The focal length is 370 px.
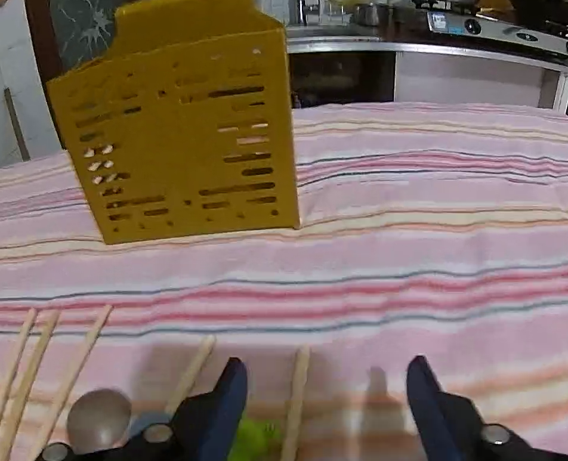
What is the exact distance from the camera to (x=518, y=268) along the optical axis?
0.614ft

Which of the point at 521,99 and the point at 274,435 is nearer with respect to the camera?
the point at 274,435

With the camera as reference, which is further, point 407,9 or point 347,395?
point 407,9

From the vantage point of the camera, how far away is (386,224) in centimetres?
23.1

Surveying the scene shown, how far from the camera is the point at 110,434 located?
0.446 feet

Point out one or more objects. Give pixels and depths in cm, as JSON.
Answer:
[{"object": "metal spoon", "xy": [99, 415], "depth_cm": 14.3}]

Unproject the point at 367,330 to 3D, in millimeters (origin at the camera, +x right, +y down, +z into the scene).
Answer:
(40, 48, 169)

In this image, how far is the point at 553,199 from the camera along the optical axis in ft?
0.780

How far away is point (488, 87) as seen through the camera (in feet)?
3.177

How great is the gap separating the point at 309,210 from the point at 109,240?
0.151 meters

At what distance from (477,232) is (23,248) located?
0.359m

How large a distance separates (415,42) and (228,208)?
2.922 ft

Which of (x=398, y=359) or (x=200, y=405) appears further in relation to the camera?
(x=398, y=359)

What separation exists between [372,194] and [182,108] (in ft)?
0.471

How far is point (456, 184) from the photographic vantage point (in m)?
0.261

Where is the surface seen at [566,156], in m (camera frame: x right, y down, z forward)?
(0.283, -0.085, 0.289)

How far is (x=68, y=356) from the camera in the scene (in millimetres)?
175

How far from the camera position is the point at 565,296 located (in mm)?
163
